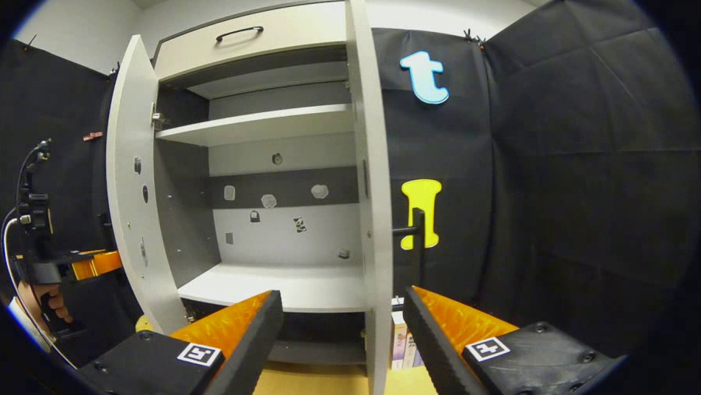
Prompt: I need to know: is the point at 486,135 over 500 mm from the camera?
Response: yes

Prompt: Measure the point at 471,300 to the point at 422,33, straight line. [mm] Tell me briefly.
Response: I'd say 1451 mm.

Prompt: Measure the straight-line distance from the point at 422,139 to the point at 180,189. [mm] Tell me briefly.
Response: The distance is about 858 mm.

Prompt: Which of these two is further from the camera: the point at 422,33, the point at 180,189? Tell me briefly.
Response: It's the point at 422,33.

